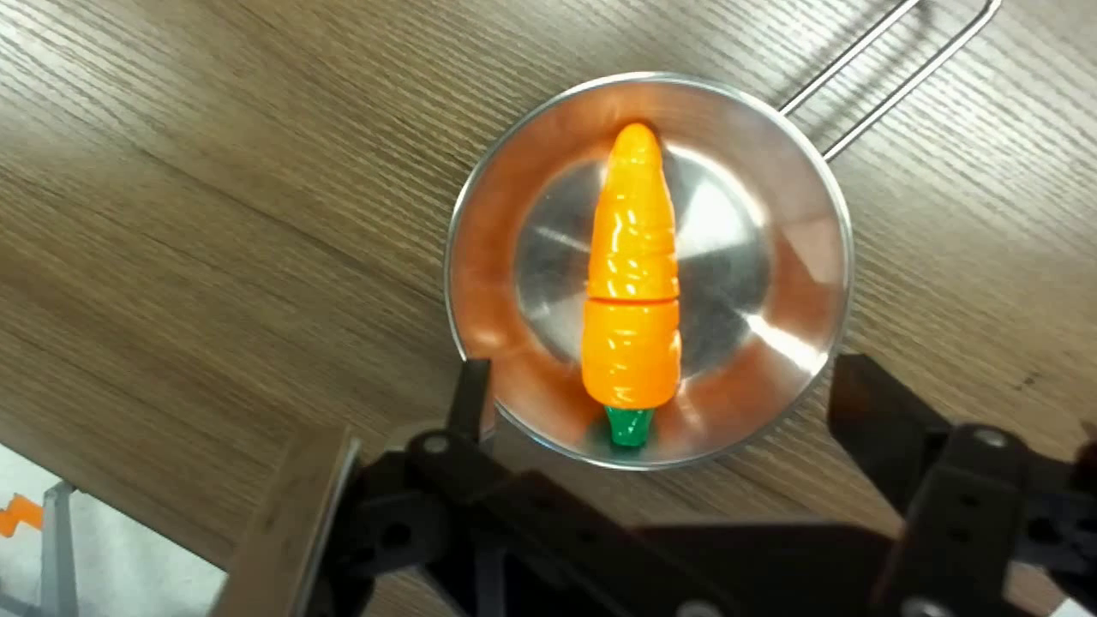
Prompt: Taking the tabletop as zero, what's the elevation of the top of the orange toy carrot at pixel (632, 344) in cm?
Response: 3.9 cm

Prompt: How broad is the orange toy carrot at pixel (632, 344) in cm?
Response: 2.9 cm

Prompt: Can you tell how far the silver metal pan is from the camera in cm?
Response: 22.5 cm

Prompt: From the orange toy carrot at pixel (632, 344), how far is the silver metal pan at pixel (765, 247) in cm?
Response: 6.6 cm

